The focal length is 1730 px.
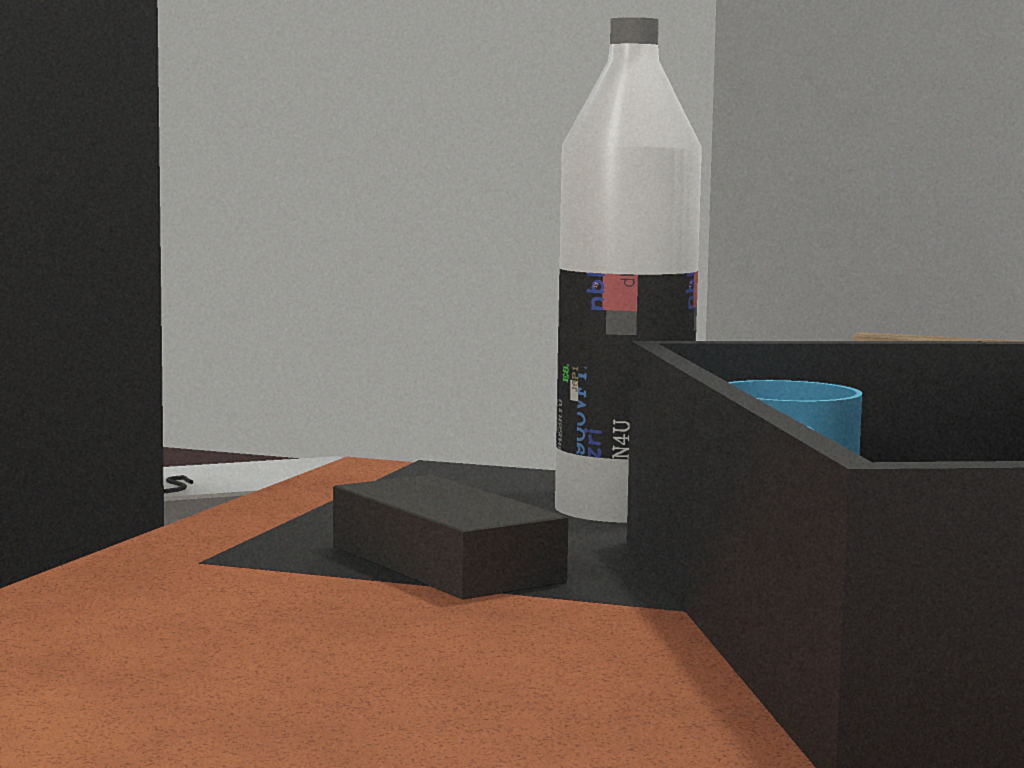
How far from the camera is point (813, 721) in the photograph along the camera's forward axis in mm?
662

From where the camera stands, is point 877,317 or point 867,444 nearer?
point 867,444

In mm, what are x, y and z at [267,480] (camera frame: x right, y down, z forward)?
(-347, 137, 2458)

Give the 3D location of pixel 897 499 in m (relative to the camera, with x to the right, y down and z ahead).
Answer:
(0.139, 0.042, 0.623)

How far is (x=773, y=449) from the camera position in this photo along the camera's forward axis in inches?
28.18

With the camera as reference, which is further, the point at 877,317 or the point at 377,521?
the point at 877,317

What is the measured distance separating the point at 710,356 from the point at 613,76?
19.2cm

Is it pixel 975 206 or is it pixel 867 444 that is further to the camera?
pixel 975 206

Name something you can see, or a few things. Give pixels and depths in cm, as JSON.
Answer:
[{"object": "box", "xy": [451, 535], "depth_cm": 89.6}]

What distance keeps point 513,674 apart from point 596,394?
0.332 metres

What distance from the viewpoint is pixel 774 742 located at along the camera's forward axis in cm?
68.8

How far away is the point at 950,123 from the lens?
486.6 cm

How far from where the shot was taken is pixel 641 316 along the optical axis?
1064 mm

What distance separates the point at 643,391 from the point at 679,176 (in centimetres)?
15.8

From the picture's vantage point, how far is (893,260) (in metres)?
5.132

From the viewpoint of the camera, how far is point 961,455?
1034 mm

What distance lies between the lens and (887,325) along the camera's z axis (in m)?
5.172

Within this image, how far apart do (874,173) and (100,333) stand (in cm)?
421.1
